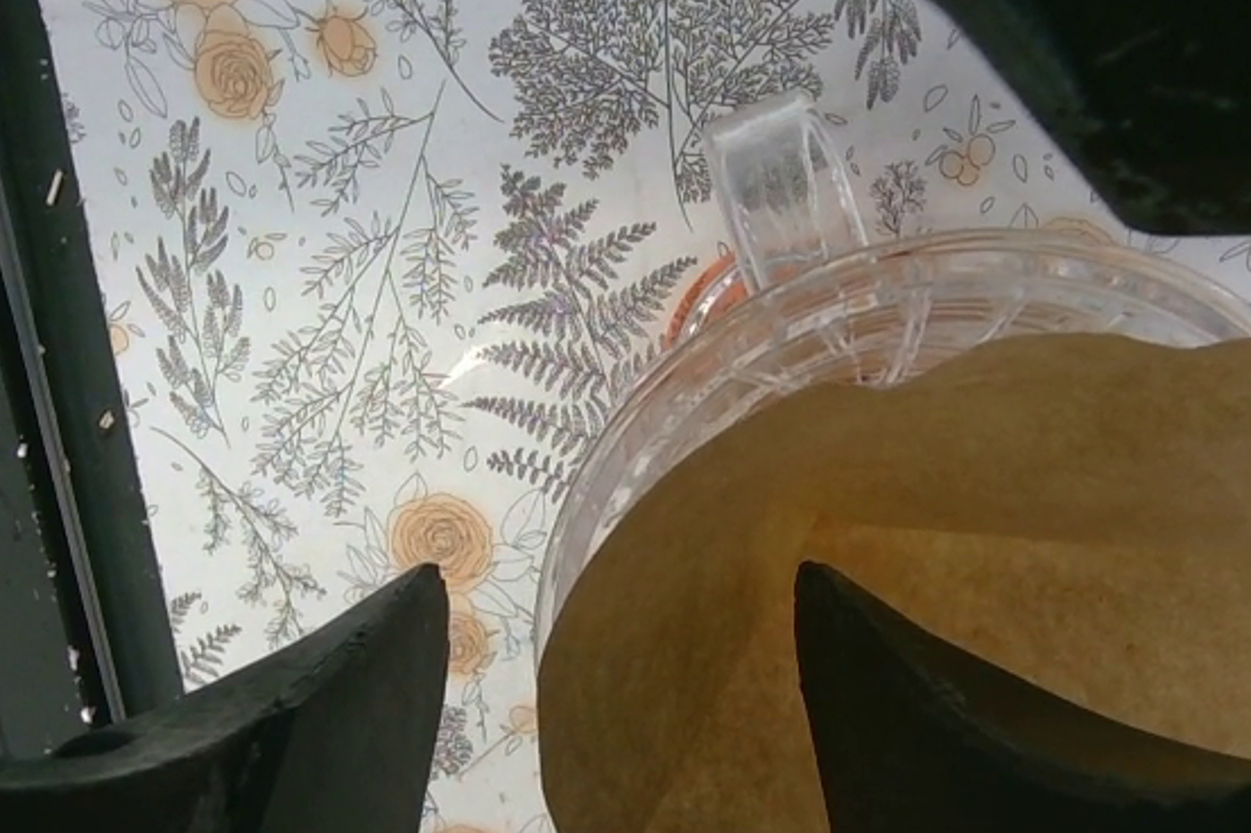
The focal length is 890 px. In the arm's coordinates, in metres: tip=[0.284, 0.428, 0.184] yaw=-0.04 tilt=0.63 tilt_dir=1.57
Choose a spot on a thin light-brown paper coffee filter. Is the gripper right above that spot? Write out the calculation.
Thin light-brown paper coffee filter: pixel (1102, 510)
Spot straight below the gripper: (616, 589)
Error right in the image ≈ 0.062 m
Error up in the image ≈ 0.024 m
Image right, in the arm's axes = (cos(yaw), sin(yaw)) = (cos(-0.04), sin(-0.04)) = (0.999, -0.040)
Image up, in the arm's axes = (-sin(yaw), cos(yaw)) = (0.040, 0.999)
Move = error right · image right + error up · image up = 0.062 · (0.999, -0.040) + 0.024 · (0.040, 0.999) = (0.063, 0.021) m
Target = tip + move = (0.284, 0.428) + (0.063, 0.021) = (0.347, 0.449) m
Distance to move = √(0.063² + 0.021²) = 0.066 m
Lined up (within 0.02 m)? 0.066 ≥ 0.02, so no
